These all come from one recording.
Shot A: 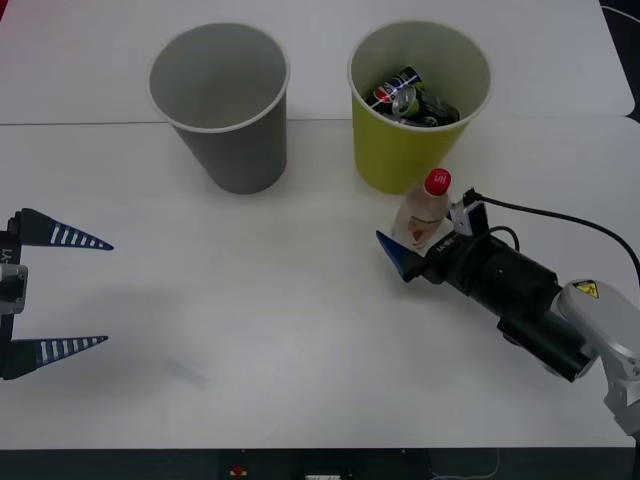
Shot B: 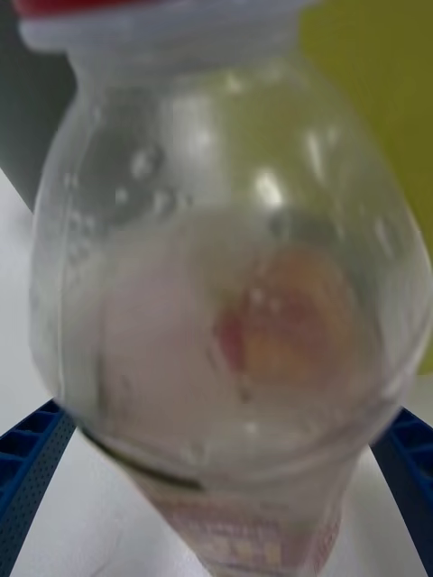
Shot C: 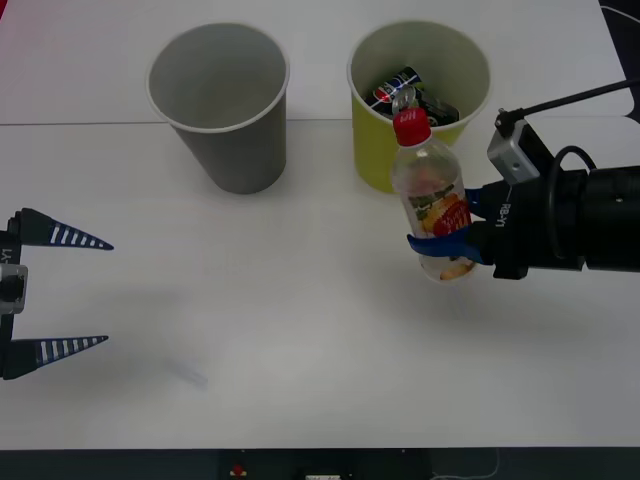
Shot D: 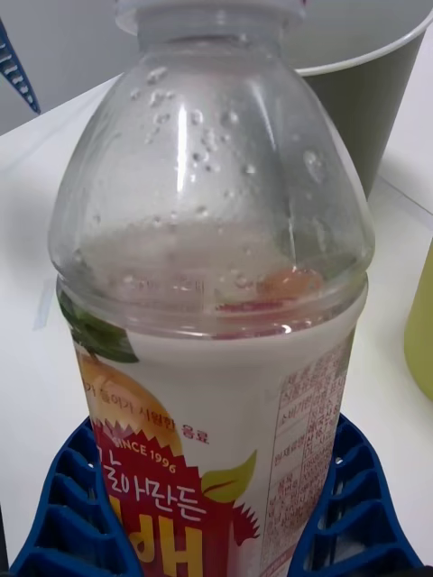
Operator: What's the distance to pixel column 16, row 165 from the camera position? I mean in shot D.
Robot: It's 68.0 centimeters away.
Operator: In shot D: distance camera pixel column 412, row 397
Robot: That's 34.5 centimeters.
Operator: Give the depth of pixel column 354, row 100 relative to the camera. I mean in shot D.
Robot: Around 28.4 centimeters.
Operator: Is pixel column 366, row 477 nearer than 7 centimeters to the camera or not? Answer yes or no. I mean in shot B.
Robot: No
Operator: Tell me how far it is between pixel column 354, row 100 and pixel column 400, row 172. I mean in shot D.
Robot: Approximately 25.9 centimeters.
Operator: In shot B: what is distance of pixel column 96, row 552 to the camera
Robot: It's roughly 15.9 centimeters from the lens.
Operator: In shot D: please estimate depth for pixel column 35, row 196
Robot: It's about 61.7 centimeters away.
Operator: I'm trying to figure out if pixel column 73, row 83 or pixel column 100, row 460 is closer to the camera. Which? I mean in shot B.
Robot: Should be pixel column 100, row 460.
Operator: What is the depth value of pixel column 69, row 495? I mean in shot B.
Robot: Roughly 17.8 centimeters.
